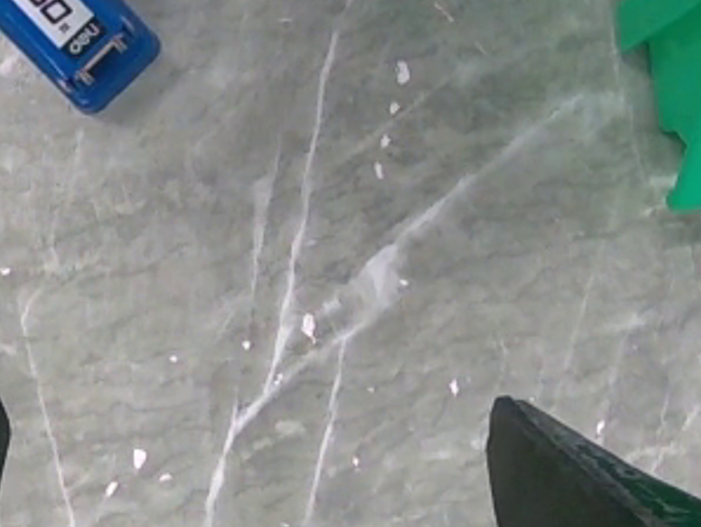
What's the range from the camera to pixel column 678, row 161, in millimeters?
292

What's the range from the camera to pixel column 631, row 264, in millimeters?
291

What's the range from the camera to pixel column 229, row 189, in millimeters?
285

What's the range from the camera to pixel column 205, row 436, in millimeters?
284

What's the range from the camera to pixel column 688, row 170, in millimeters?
252

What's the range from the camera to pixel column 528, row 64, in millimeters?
290

